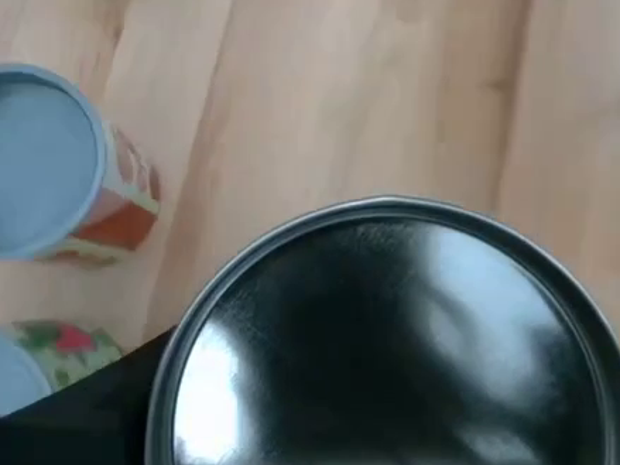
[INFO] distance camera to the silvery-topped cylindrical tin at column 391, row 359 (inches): 3
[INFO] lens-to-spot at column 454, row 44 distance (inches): 8
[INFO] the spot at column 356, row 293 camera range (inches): 3
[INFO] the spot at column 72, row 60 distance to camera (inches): 8
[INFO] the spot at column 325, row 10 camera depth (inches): 8
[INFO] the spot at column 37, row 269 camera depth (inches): 8
